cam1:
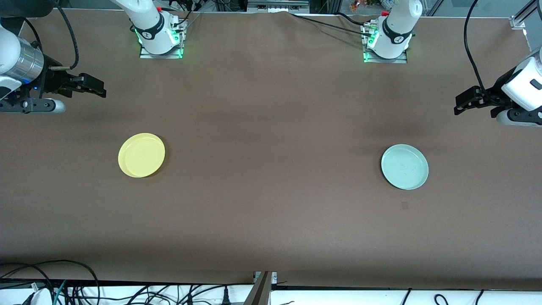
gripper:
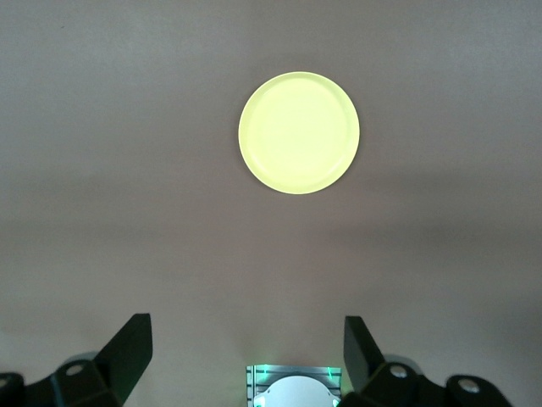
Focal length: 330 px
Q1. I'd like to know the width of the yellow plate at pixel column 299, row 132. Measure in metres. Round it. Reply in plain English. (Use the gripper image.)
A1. The span of the yellow plate at pixel column 299, row 132 from edge to edge is 0.19 m.

